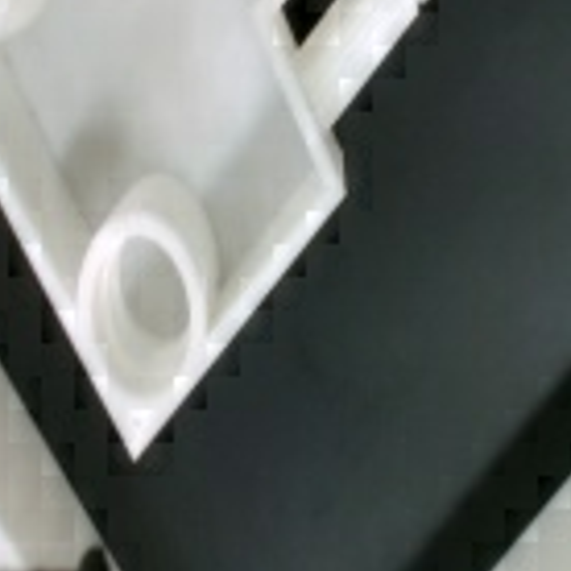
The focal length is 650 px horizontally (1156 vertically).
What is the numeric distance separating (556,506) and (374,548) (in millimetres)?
60

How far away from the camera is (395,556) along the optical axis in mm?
215

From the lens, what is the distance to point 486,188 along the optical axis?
0.631ft

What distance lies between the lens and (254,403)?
0.208m

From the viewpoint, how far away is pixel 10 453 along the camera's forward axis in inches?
7.75

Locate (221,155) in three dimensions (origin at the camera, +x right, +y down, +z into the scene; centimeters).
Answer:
(-1.9, -2.1, 19.3)

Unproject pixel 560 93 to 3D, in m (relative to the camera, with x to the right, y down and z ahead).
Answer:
(0.081, -0.032, 0.186)

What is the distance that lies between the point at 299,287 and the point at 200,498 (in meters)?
0.052

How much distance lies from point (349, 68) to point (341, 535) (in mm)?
91

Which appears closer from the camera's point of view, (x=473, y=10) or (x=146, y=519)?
(x=473, y=10)

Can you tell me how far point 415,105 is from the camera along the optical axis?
189mm

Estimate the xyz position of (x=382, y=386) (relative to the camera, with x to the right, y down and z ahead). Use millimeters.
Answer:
(31, 18, 205)

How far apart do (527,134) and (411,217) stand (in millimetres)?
37

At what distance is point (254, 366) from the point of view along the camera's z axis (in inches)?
8.10

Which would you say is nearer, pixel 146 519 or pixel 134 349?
pixel 134 349

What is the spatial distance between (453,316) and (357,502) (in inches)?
1.83

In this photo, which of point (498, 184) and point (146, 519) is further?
point (146, 519)

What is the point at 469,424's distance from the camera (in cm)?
20.5

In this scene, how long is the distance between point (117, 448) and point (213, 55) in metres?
0.077

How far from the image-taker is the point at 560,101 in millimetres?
186

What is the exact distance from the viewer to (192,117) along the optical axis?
0.192 metres
